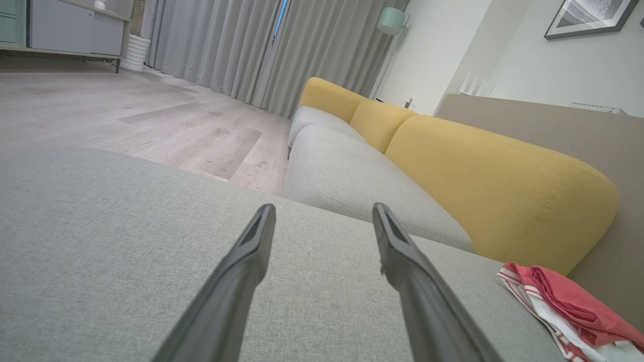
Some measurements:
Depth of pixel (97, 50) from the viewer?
It's roughly 1.91 m from the lens.
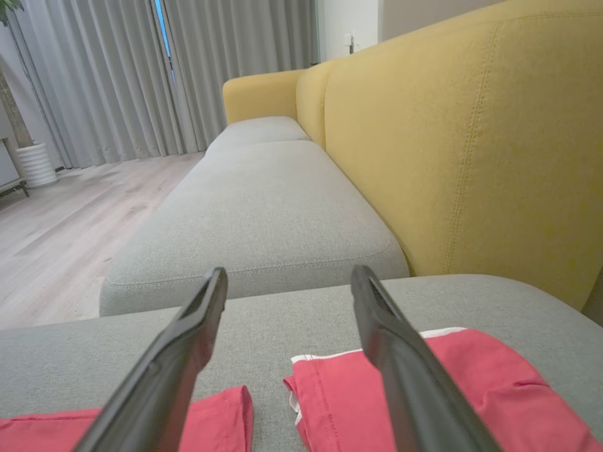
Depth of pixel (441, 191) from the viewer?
It's roughly 0.49 m from the lens.
